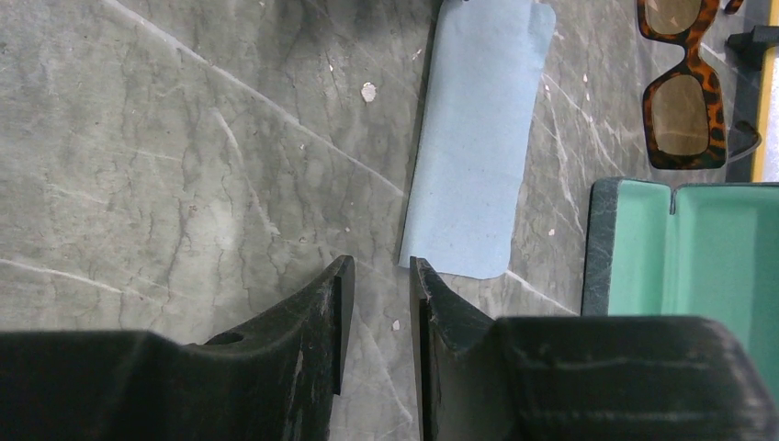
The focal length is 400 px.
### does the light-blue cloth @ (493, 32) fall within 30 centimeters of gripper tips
yes

